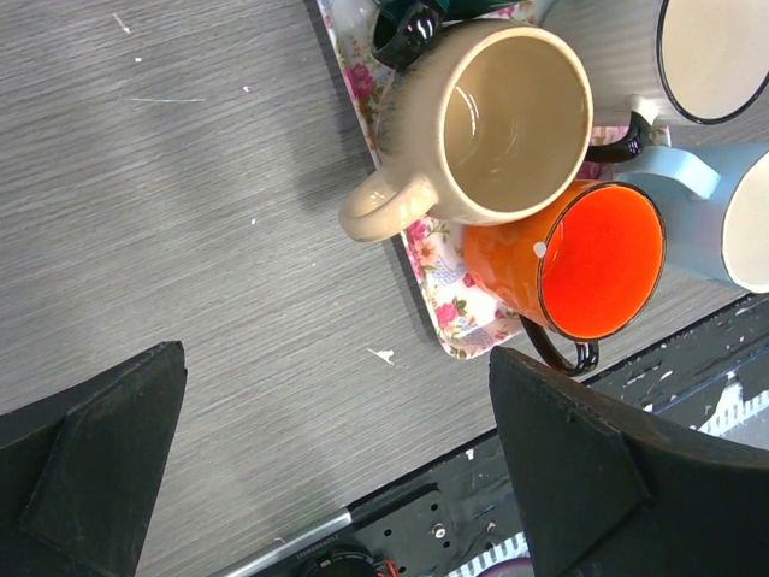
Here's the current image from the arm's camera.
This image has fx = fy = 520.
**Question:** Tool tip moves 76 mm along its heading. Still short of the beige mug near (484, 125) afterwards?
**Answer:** Yes.

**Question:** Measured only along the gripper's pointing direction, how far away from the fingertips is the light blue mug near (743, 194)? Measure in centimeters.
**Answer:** Approx. 12.7 cm.

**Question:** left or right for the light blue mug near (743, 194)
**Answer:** Right.

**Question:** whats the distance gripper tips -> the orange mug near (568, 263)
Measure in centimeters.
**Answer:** Approx. 24.5 cm.

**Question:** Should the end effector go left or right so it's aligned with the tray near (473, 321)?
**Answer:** Right.

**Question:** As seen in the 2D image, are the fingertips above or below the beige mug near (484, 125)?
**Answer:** Below.

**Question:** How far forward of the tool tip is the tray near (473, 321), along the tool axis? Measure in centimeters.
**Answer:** Approx. 13.9 cm.

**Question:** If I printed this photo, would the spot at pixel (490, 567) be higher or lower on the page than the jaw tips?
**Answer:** Lower.

